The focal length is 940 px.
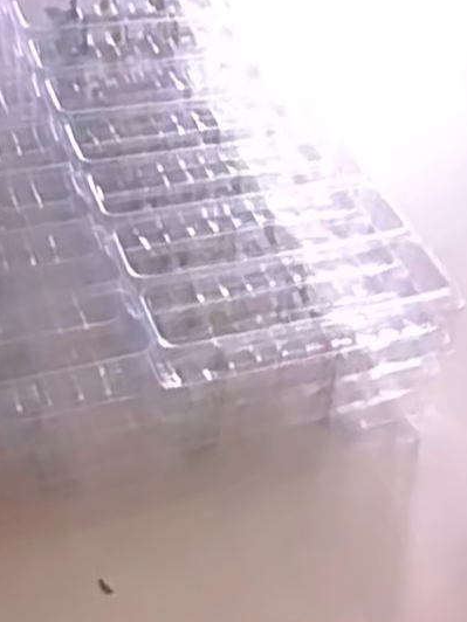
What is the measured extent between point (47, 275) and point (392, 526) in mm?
238

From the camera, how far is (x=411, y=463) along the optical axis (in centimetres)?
55.1

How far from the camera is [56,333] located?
48.6 cm

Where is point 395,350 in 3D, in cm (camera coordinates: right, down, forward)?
(8.9, 2.2, 51.4)

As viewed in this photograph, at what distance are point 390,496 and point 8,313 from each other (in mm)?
235

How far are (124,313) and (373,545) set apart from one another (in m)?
0.185

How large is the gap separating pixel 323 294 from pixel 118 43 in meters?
0.286

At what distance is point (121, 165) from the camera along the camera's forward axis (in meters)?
0.589

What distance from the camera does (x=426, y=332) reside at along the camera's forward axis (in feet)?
1.702

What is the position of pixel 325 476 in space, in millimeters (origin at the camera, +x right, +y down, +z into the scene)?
(53, 94, 531)

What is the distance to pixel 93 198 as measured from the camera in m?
0.560

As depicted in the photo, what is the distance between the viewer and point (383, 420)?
559mm

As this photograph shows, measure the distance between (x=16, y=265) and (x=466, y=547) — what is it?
29.2 centimetres

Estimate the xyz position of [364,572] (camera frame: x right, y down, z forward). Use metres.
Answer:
(0.070, 0.139, 0.498)

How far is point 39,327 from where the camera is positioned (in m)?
0.485

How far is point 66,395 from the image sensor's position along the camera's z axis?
45.0cm

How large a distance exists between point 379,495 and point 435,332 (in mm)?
99

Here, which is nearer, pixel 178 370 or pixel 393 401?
pixel 178 370

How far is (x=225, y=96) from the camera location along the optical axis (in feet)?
2.265
